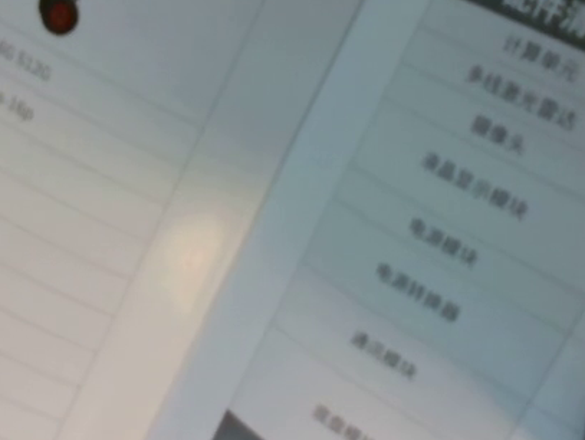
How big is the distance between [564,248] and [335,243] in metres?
0.032

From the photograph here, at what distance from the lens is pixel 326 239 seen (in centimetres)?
12.6

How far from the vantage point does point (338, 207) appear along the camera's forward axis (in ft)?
0.407

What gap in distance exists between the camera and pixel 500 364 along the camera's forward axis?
0.123 metres

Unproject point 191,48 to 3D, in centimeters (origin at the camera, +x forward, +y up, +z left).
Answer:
(13.0, 2.6, 1.5)

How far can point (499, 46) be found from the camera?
4.81 inches

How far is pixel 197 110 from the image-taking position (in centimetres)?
13.0

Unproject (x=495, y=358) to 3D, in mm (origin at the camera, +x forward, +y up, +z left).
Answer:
(123, -20, -29)

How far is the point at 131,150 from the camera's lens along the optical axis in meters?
0.135

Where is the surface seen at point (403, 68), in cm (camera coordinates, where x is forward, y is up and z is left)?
(11.9, 2.1, -1.5)

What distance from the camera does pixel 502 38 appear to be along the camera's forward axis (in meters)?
0.122

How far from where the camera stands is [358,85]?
11.9cm

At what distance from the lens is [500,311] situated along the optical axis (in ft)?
0.402

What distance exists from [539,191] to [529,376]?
1.02 inches
